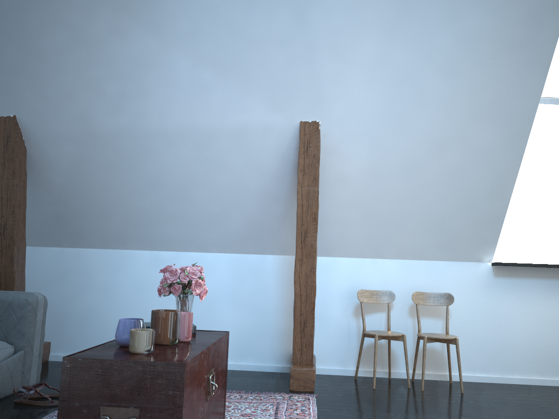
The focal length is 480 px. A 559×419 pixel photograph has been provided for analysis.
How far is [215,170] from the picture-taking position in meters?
3.68

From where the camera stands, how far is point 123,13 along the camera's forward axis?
310 centimetres

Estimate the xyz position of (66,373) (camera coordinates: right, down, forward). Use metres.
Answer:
(-0.72, 0.55, 1.63)

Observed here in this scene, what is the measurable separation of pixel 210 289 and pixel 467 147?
231cm

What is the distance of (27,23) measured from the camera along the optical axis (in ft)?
10.4

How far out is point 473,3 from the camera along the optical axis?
9.59 feet

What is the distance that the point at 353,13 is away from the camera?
300cm

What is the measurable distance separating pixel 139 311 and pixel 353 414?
2.08 metres

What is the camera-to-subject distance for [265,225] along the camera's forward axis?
3924 mm

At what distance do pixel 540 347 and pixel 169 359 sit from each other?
3.36 m

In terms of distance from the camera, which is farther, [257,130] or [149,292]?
[149,292]

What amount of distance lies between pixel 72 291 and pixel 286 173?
2119 millimetres

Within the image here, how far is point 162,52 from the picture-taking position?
321 cm

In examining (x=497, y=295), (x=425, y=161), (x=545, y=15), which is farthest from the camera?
(x=497, y=295)

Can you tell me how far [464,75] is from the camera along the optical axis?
10.4 feet

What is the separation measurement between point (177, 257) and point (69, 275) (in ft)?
3.11

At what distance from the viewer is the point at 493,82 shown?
125 inches

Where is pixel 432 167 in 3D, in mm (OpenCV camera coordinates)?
(1121, -306, 3543)

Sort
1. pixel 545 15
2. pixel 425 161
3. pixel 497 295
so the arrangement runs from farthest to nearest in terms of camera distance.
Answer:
pixel 497 295 → pixel 425 161 → pixel 545 15

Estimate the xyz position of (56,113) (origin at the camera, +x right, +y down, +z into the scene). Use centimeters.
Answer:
(-162, -69, 351)

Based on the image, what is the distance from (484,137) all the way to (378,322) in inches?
65.6

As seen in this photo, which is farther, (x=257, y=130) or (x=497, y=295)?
(x=497, y=295)

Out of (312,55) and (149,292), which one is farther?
(149,292)
